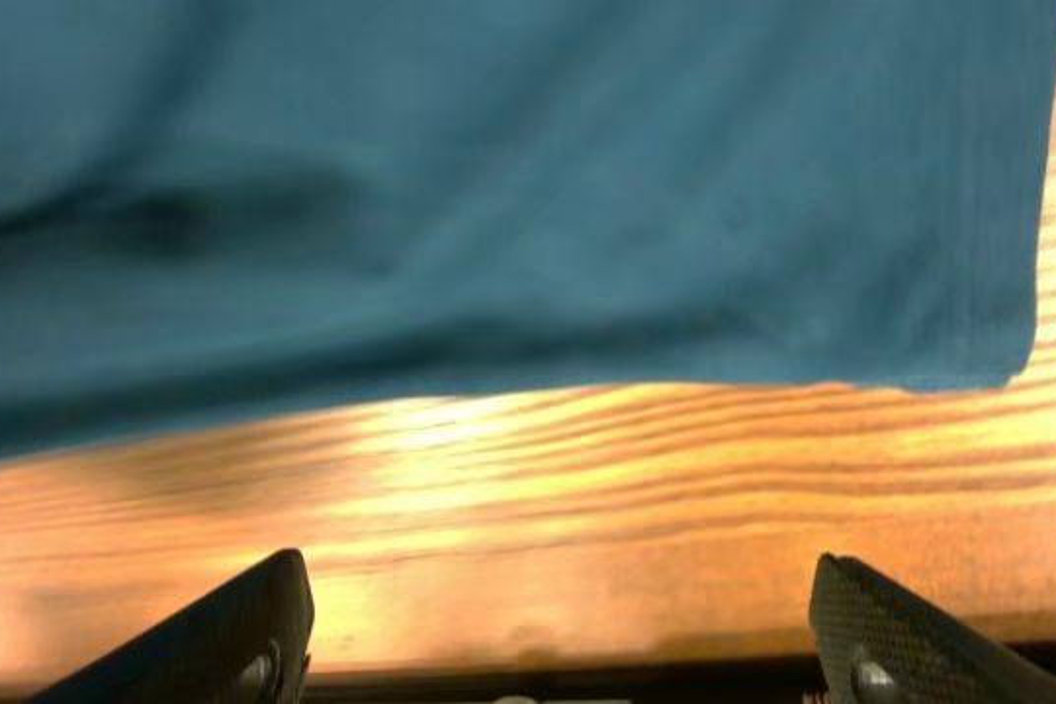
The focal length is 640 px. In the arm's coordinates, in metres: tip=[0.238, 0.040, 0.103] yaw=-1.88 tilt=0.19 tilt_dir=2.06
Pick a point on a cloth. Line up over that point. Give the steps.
Cloth: at (339, 202)
Where the gripper would land: (629, 263)
Offset right in the picture: about -0.089 m
Offset up in the picture: about 0.013 m
Picture right, in the arm's axes = (cos(yaw), sin(yaw)) = (cos(-1.88), sin(-1.88)) = (-0.304, -0.953)
Picture up, in the arm's axes = (-sin(yaw), cos(yaw)) = (0.953, -0.304)
Move = offset right * picture right + offset up * picture up = -0.089 * (-0.304, -0.953) + 0.013 * (0.953, -0.304) = (0.039, 0.081) m
Target = tip + move = (0.238, 0.040) + (0.039, 0.081) = (0.277, 0.121) m
Length of the move = sqrt(0.039^2 + 0.081^2) = 0.090 m
Lined up to begin with (within 0.02 m)? 0.090 >= 0.02, so no
